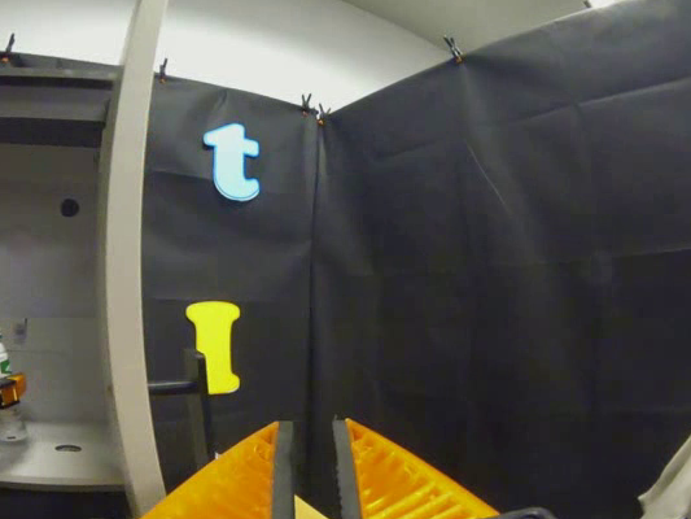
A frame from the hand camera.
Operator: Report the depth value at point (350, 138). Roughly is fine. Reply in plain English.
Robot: Point (350, 138) sits 46 inches from the camera.
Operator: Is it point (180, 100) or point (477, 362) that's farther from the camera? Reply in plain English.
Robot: Of point (180, 100) and point (477, 362), the one with the larger depth is point (180, 100).
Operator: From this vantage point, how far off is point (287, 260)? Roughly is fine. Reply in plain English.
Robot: Relative to the camera, point (287, 260) sits at a depth of 44 inches.
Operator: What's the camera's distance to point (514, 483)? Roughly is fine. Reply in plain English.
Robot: The camera is separated from point (514, 483) by 27 inches.
